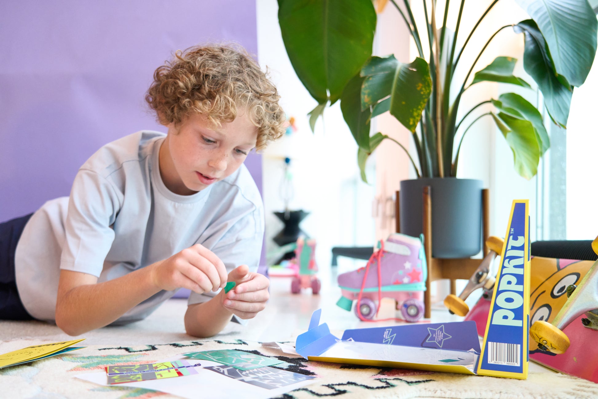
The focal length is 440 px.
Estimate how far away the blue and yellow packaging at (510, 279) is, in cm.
55.3
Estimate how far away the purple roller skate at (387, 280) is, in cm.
114.1
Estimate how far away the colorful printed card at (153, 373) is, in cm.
52.9
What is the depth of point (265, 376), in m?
0.53
